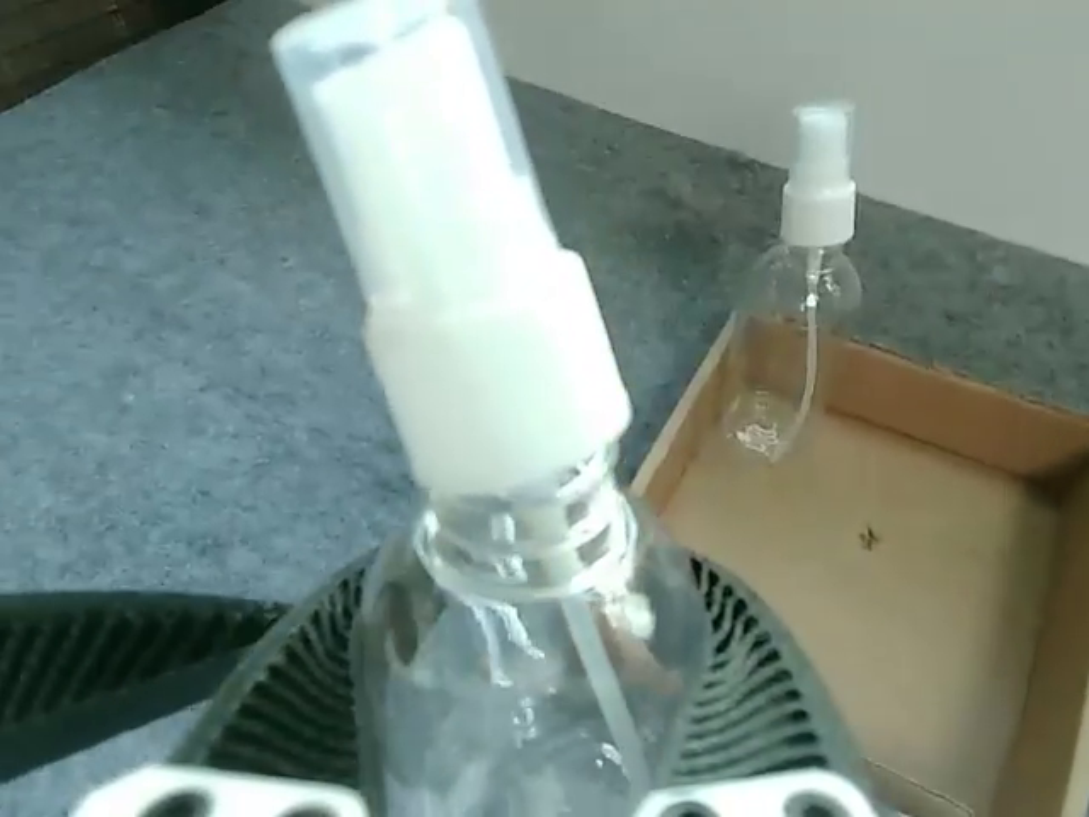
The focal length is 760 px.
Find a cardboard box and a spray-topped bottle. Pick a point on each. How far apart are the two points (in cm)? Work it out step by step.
Cardboard box: at (916, 543), depth ≈ 30.2 cm
Spray-topped bottle: at (803, 285), depth ≈ 27.5 cm
Gap across the image ≈ 11.0 cm
Depth gap = 30.2 − 27.5 = 2.7 cm
Total distance = √(gap across the image² + depth gap²) = √(11.0² + 2.7²) = 11.3 cm
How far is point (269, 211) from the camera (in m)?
0.457
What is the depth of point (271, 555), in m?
0.315
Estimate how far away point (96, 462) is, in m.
0.348
